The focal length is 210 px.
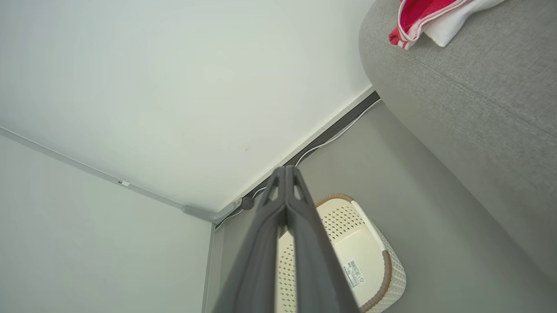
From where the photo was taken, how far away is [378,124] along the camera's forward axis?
2.063 feet

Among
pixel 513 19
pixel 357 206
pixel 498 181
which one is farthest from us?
pixel 357 206

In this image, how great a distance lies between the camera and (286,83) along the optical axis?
0.63m

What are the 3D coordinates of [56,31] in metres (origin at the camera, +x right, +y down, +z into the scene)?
(-0.517, -0.289, 0.469)

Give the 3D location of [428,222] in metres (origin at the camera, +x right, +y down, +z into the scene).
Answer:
(0.293, 0.131, 0.416)

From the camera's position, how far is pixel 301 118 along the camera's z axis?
708 millimetres

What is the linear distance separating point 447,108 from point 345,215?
32.7 cm

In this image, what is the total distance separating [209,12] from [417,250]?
0.67 metres

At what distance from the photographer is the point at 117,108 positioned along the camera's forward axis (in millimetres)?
607

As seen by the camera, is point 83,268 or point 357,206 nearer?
point 357,206

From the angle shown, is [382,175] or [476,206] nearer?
[476,206]

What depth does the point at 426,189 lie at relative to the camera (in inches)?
17.65

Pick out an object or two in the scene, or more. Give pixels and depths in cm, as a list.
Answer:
- basket [348,243]: 51.8 cm

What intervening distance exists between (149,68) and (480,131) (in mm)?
665

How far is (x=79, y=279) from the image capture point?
529mm

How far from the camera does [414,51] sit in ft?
0.85

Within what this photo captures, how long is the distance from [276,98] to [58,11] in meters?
0.55

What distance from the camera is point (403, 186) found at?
48.8 cm
